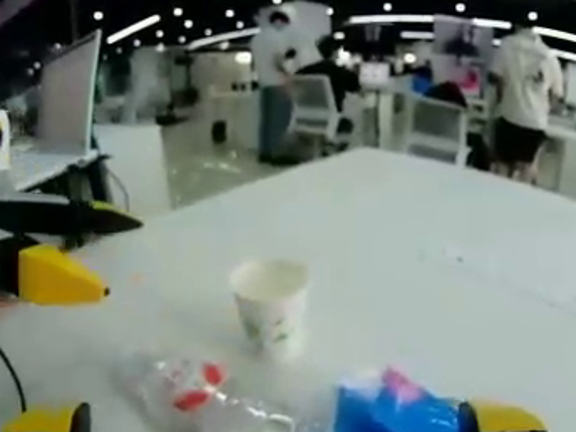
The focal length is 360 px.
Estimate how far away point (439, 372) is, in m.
0.297
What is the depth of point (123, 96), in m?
4.809
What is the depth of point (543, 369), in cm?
27.3
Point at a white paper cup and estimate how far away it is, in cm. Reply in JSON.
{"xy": [268, 285], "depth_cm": 33.0}
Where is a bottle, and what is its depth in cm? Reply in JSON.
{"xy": [183, 394], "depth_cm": 23.6}
